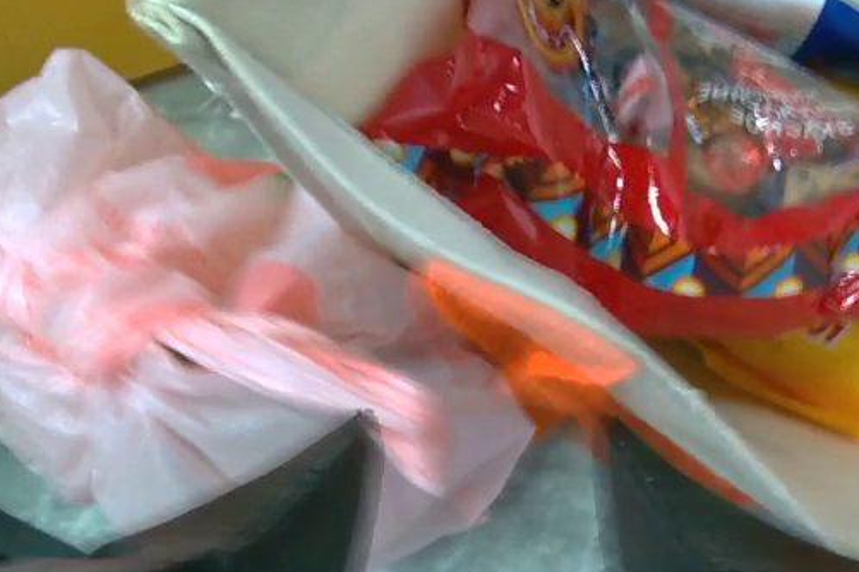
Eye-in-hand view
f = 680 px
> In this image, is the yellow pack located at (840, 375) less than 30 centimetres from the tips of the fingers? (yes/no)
yes
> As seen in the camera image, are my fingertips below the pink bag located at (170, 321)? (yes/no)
yes
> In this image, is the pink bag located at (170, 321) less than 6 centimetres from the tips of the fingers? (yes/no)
no
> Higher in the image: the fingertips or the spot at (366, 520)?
the fingertips
